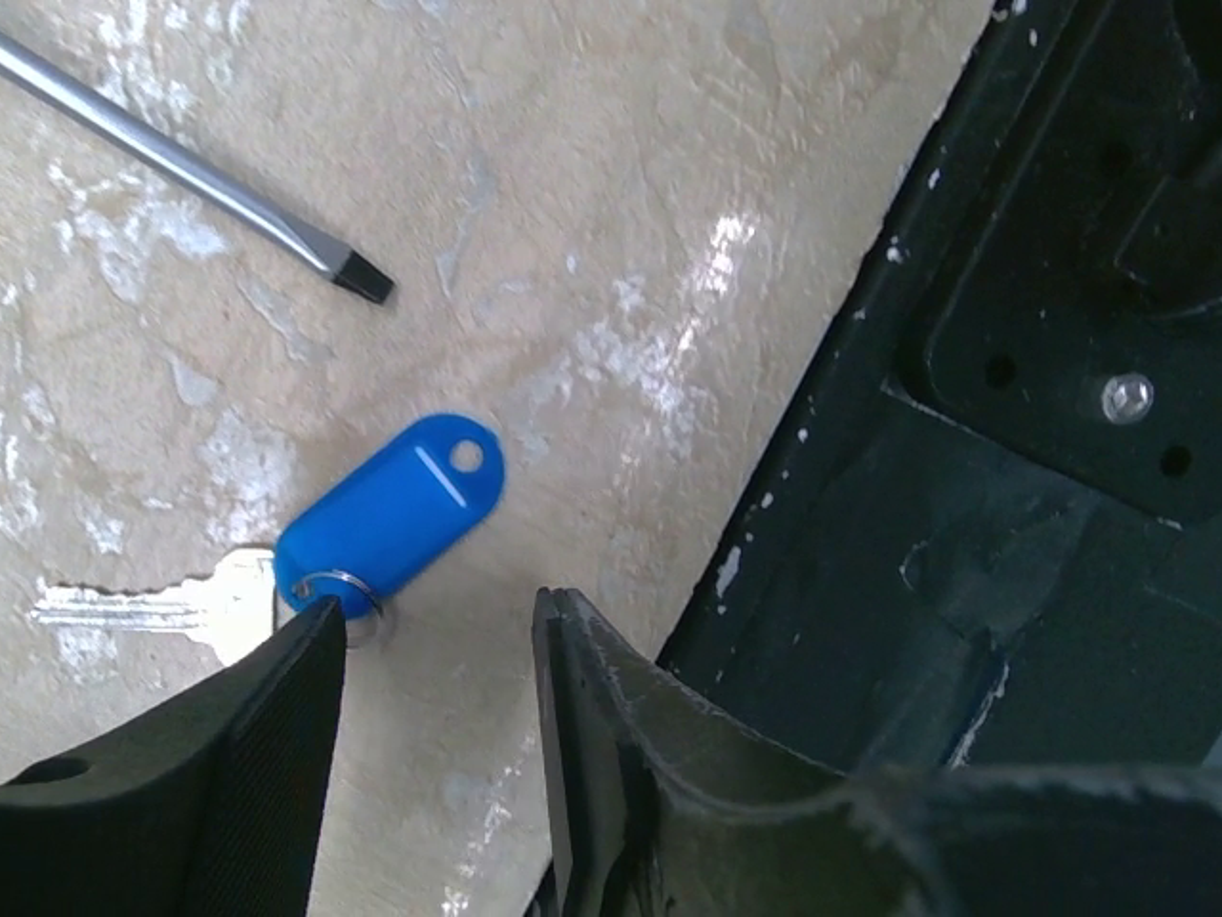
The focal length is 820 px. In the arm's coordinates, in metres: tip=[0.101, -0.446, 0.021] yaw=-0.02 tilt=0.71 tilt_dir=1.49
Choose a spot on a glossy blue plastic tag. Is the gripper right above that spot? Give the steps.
Glossy blue plastic tag: pixel (424, 488)
Where the gripper would land: (451, 585)
Error right in the picture ~ -0.004 m
Error up in the picture ~ 0.020 m
Picture right, in the arm's axes = (cos(yaw), sin(yaw)) = (cos(-0.02), sin(-0.02)) = (1.000, -0.020)
Picture up, in the arm's axes = (-sin(yaw), cos(yaw)) = (0.020, 1.000)
Move = error right * picture right + error up * picture up = -0.004 * (1.000, -0.020) + 0.020 * (0.020, 1.000) = (-0.004, 0.020) m
Target = tip + move = (0.101, -0.446) + (-0.004, 0.020) = (0.097, -0.426) m
Length of the move = sqrt((-0.004)**2 + 0.020**2) = 0.02040 m
Lined up (within 0.02 m)? 0.02040 >= 0.02, so no
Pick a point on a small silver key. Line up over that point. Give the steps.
Small silver key: pixel (222, 610)
Where the gripper would land: (451, 585)
Error right in the picture ~ -0.043 m
Error up in the picture ~ -0.004 m
Picture right, in the arm's axes = (cos(yaw), sin(yaw)) = (cos(-0.02), sin(-0.02)) = (1.000, -0.020)
Picture up, in the arm's axes = (-sin(yaw), cos(yaw)) = (0.020, 1.000)
Move = error right * picture right + error up * picture up = -0.043 * (1.000, -0.020) + (-0.004) * (0.020, 1.000) = (-0.043, -0.003) m
Target = tip + move = (0.101, -0.446) + (-0.043, -0.003) = (0.058, -0.449) m
Length of the move = sqrt((-0.043)**2 + (-0.003)**2) = 0.043 m
Lined up before moving (within 0.02 m)? 0.043 >= 0.02, so no
